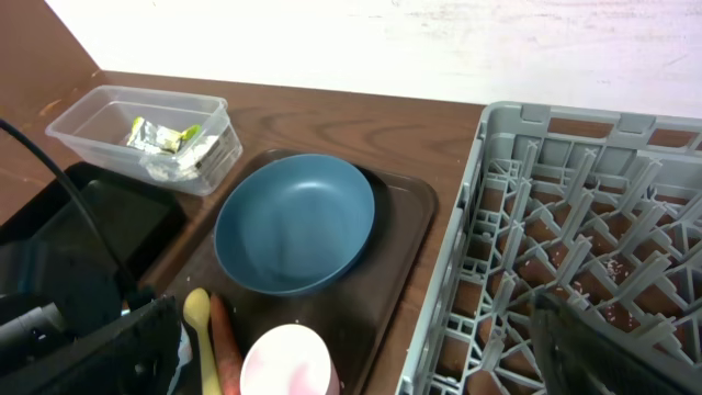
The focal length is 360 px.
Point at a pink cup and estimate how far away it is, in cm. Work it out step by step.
Pixel: (289, 367)
Endpoints: (246, 359), (330, 359)
Size in pixels = 330 − 246 = 84 px
Physical size ≈ 7.3 cm
Distance from the camera = focal length × physical size ÷ size in pixels = 360 × 7.3 ÷ 84 = 31.3 cm
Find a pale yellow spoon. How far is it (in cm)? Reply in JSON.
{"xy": [195, 308], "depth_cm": 42.5}
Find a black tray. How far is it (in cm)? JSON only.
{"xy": [347, 312], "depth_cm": 39.5}
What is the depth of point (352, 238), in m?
0.444
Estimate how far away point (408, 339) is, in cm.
36.4
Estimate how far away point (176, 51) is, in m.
0.759
